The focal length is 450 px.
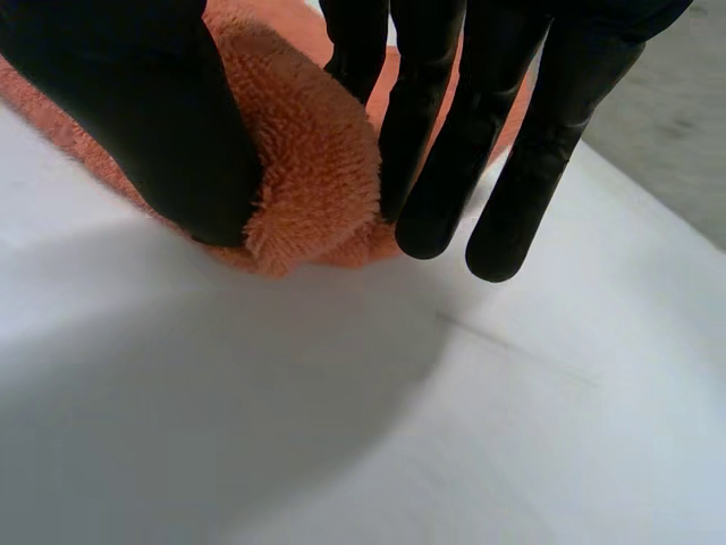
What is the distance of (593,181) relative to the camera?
447 mm

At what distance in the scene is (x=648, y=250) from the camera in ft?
1.212

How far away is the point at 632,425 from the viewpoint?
180 millimetres

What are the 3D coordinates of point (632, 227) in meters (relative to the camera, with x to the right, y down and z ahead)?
(0.242, -0.036, 0.393)

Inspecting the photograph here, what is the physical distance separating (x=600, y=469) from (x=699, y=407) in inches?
4.01

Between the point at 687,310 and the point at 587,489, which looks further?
the point at 687,310

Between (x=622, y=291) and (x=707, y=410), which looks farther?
(x=622, y=291)

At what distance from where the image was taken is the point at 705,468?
183 millimetres

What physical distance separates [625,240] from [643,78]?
0.286 metres

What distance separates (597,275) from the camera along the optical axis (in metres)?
0.268

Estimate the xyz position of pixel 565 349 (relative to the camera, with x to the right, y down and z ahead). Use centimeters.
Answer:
(8.9, 3.5, 19.3)

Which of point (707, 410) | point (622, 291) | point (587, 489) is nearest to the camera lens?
point (587, 489)

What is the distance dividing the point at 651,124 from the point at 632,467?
0.500 meters

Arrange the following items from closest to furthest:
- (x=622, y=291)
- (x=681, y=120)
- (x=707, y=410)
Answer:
(x=707, y=410) < (x=622, y=291) < (x=681, y=120)

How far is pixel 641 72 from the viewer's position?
0.517m

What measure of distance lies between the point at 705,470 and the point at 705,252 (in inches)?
16.74

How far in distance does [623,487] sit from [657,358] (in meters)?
0.102

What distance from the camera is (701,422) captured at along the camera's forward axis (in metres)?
0.209

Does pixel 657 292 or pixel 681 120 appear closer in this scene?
pixel 657 292

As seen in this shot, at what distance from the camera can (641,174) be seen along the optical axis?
0.542 metres

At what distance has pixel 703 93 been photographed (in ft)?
1.603

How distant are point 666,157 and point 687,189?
4.4cm

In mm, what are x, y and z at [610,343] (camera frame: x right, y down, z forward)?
(123, 36, 217)
